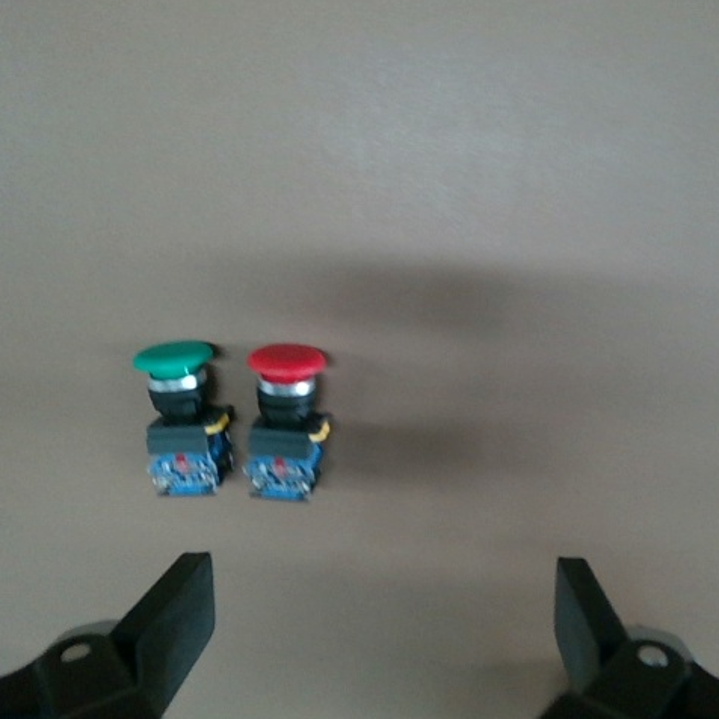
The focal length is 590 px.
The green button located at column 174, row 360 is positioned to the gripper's left.
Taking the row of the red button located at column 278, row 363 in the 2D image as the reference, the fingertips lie below it.
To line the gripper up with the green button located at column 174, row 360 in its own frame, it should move 113 mm to the left and 44 mm up.
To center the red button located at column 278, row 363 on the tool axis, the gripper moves 62 mm to the left and 43 mm up.
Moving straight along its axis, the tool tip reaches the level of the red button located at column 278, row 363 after 131 mm.
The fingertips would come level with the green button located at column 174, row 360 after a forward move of 130 mm.
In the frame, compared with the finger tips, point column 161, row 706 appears lower.
